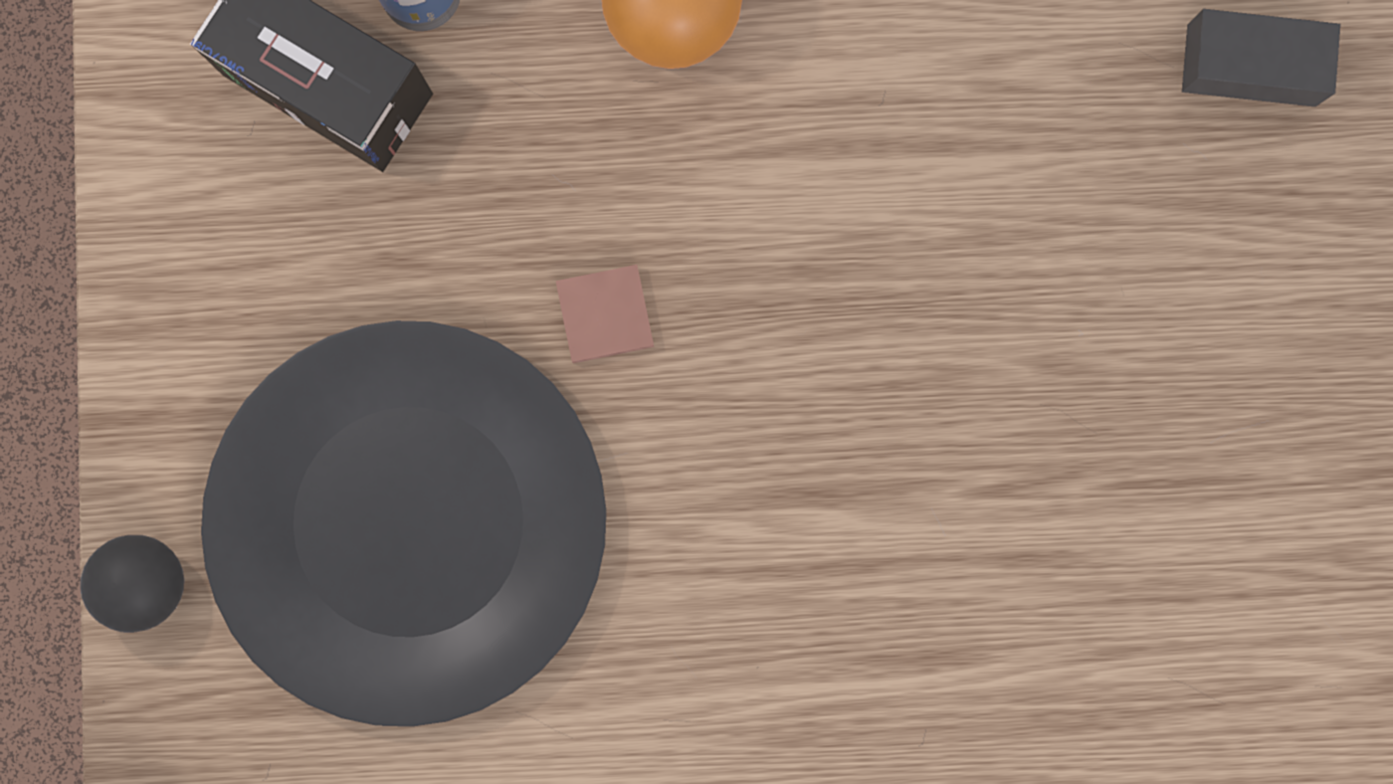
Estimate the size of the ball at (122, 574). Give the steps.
True size: about 5.5 cm
Edges: (97, 549), (166, 618)
Size in the image = sqrt((166 - 97)^2 + (618 - 549)^2) = 98 px
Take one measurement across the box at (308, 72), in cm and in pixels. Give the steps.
True size: about 6.3 cm
Edges: (285, 112), (341, 18)
Size in the image = sqrt((341 - 285)^2 + (112 - 18)^2) = 109 px
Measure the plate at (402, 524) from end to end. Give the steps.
True size: about 23.9 cm
Edges: (264, 673), (542, 374)
Size in the image = sqrt((542 - 264)^2 + (673 - 374)^2) = 408 px
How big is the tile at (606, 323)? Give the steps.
True size: about 5.1 cm
Edges: (596, 272), (613, 354)
Size in the image = sqrt((613 - 596)^2 + (354 - 272)^2) = 84 px
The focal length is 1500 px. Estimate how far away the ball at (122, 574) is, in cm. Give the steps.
Distance = focal length * true size / size in the image = 1500 * 5.5 / 98 = 84.2 cm
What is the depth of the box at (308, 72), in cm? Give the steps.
Distance = focal length * true size / size in the image = 1500 * 6.3 / 109 = 86.7 cm
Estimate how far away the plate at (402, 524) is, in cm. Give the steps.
Distance = focal length * true size / size in the image = 1500 * 23.9 / 408 = 87.9 cm
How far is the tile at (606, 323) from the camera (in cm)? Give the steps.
Distance = focal length * true size / size in the image = 1500 * 5.1 / 84 = 91.1 cm
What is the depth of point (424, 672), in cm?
88.5
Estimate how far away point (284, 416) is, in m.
0.896
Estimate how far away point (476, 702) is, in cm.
87.7
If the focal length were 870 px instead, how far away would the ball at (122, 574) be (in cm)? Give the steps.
Distance = focal length * true size / size in the image = 870 * 5.5 / 98 = 48.8 cm
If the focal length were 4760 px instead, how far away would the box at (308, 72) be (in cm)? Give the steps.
Distance = focal length * true size / size in the image = 4760 * 6.3 / 109 = 275.1 cm
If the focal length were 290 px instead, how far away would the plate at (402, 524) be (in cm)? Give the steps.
Distance = focal length * true size / size in the image = 290 * 23.9 / 408 = 17.0 cm
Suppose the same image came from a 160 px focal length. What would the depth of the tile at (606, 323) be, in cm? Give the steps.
Distance = focal length * true size / size in the image = 160 * 5.1 / 84 = 9.7 cm
